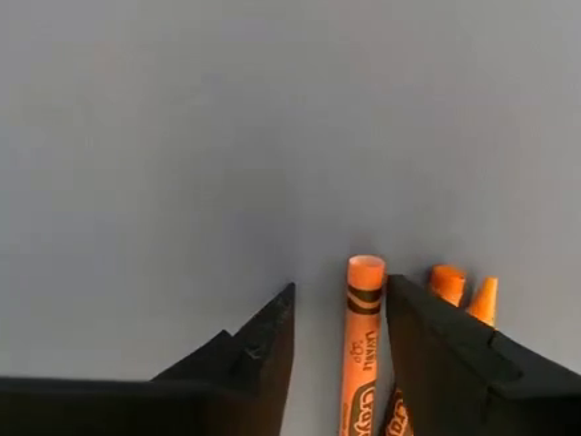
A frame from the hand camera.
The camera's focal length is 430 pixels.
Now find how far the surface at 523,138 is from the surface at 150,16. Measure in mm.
Approx. 100 mm
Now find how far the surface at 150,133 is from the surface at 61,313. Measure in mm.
Approx. 52 mm
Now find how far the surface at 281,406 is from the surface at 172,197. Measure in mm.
Approx. 54 mm
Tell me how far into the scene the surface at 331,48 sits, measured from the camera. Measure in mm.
Approx. 102 mm
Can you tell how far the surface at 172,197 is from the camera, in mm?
Approx. 105 mm
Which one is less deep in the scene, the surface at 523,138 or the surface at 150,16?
The surface at 150,16
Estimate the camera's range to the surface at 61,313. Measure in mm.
Approx. 109 mm
